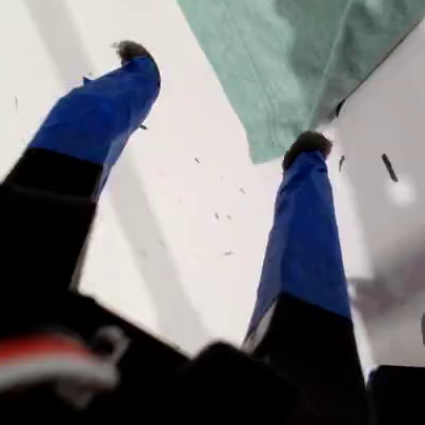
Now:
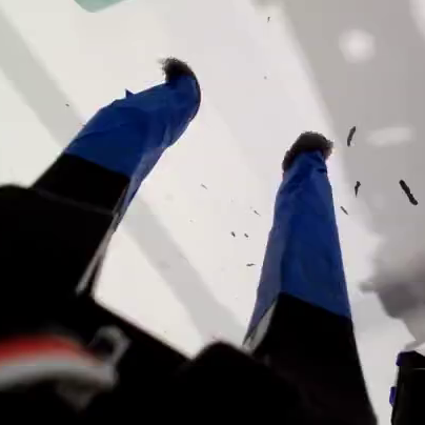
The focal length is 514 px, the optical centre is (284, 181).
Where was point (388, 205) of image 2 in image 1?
[372, 182]
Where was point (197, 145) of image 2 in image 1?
[196, 114]
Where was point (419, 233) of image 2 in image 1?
[400, 214]
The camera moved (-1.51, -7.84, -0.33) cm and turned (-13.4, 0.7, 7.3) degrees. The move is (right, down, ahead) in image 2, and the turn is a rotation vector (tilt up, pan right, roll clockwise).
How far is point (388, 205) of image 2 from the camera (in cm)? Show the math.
In image 1: (372, 182)
Lens distortion: small
Without the rotation = (372, 182) rotated by (13.4, -0.7, -7.3) degrees = (360, 49)
Parallax in y = 49 - 205 = -156 px
Pixels from centre = 49 - 181 = -132 px
Depth = (focal length * move down - pixels from centre * move ahead) / parallax = (514 * (-7.84) - (-132) * (-0.33)) / (-156) = (-4029.76 - 43.56) / (-156) = -4073.32 / (-156) = 26.1 cm
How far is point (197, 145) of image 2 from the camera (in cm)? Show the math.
In image 1: (196, 114)
Lens distortion: small
Without the rotation = (196, 114) rotated by (13.4, -0.7, -7.3) degrees = (168, -1)
Parallax in y = -1 - 145 = -146 px
Pixels from centre = -1 - 181 = -182 px
Depth = (focal length * move down - pixels from centre * move ahead) / parallax = (514 * (-7.84) - (-182) * (-0.33)) / (-146) = (-4029.76 - 60.06) / (-146) = -4089.82 / (-146) = 28.0 cm
